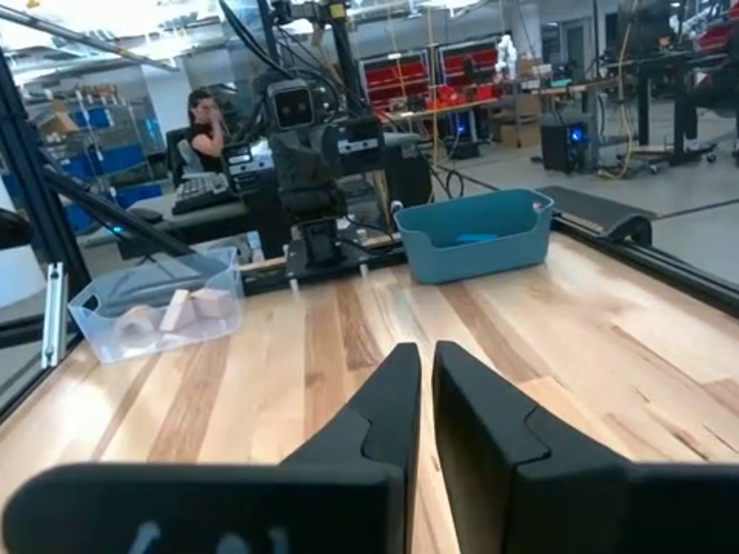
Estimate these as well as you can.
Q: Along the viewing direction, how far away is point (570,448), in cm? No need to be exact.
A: approximately 6 centimetres
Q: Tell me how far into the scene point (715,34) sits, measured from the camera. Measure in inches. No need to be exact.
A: approximately 163 inches
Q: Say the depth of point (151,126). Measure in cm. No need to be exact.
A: approximately 427 centimetres
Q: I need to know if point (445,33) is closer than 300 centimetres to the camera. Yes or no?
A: no
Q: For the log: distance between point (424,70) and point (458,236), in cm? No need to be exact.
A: approximately 405 centimetres
